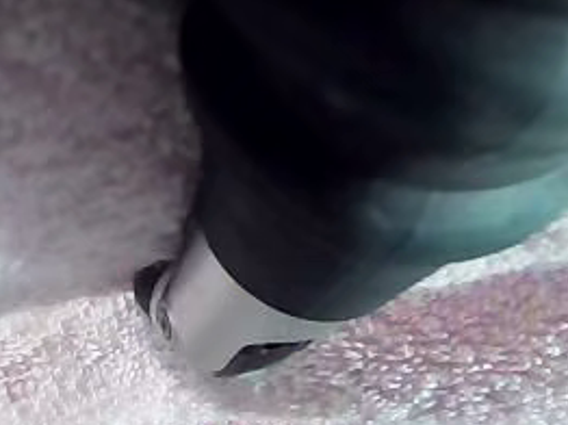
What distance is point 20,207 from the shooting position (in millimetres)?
92

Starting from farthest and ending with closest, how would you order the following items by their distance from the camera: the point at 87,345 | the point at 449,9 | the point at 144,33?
the point at 87,345 > the point at 144,33 > the point at 449,9

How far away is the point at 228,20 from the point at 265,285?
32mm

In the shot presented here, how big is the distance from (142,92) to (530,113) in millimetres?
47

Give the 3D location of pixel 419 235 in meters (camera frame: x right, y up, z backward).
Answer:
(0.014, -0.002, -0.070)

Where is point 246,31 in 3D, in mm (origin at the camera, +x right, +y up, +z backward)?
(-4, 18, -65)

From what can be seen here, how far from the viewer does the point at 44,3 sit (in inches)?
3.05

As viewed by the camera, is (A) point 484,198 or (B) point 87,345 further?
(B) point 87,345

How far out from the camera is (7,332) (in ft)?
0.34

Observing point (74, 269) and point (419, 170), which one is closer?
point (419, 170)

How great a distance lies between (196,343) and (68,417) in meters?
0.04

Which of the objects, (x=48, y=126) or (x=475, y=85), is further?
(x=48, y=126)

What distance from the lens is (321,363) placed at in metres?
0.12

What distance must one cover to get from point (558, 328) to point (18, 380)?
0.09 meters

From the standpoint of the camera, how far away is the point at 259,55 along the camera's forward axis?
0.214 feet

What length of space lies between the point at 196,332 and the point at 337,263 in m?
0.03

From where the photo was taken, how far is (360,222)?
2.72 inches

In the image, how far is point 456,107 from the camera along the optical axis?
5.9 cm

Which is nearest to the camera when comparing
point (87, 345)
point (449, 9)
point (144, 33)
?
point (449, 9)

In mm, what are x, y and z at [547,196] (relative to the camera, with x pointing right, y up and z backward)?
(28, 2, -75)

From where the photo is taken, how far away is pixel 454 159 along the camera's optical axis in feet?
0.21

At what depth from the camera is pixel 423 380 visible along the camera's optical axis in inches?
4.68
